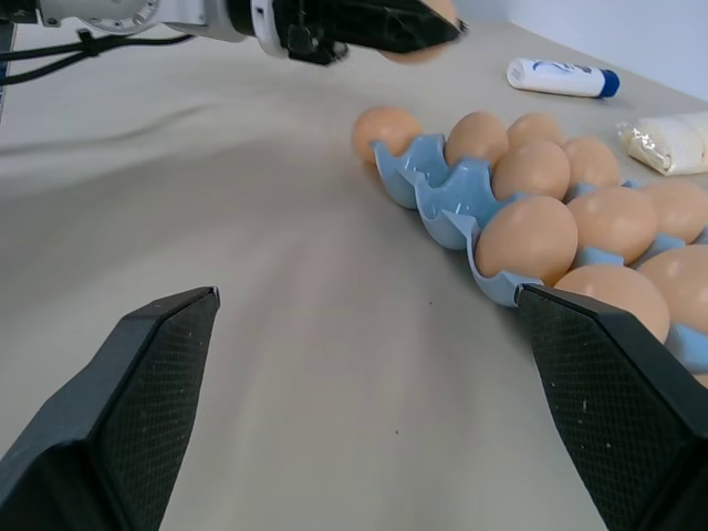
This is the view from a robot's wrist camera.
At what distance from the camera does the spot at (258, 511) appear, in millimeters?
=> Approximately 133 mm.
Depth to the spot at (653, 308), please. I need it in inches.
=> Maybe 6.4 in.
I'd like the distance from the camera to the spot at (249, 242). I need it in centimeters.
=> Its depth is about 23.4 cm.
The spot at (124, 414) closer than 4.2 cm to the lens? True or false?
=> False
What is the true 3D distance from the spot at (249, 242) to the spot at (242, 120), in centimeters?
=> About 16.3 cm, straight-line.
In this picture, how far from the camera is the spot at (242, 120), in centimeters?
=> Approximately 35.5 cm.
